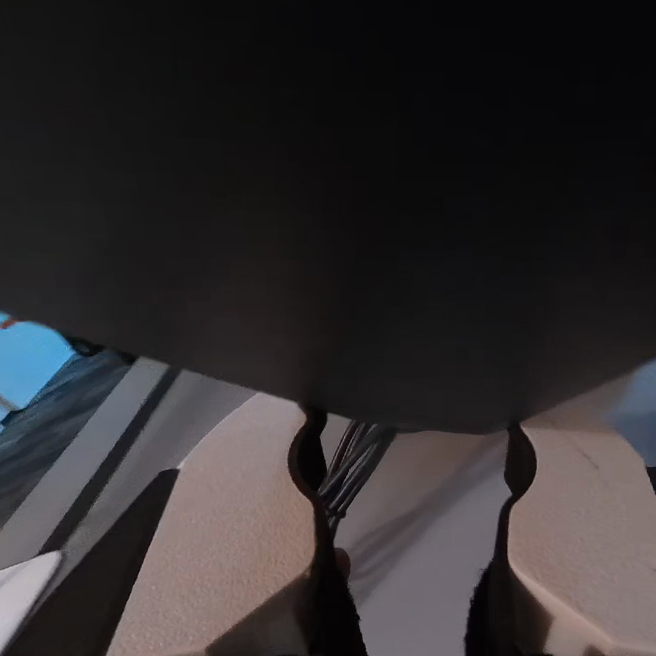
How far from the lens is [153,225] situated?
5.7 cm

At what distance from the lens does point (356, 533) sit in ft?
0.903

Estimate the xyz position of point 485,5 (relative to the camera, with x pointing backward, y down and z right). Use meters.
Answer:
(-0.031, -0.019, 0.010)

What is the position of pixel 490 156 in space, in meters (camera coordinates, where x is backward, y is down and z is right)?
(-0.042, -0.014, 0.014)

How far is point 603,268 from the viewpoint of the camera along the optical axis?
0.052 metres

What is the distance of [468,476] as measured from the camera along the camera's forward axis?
25.7cm

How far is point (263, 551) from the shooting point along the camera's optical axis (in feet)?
0.240

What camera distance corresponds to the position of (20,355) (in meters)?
5.187

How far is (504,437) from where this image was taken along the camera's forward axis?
26.3cm

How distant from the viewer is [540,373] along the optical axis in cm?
7.6

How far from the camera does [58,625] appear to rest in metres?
0.067
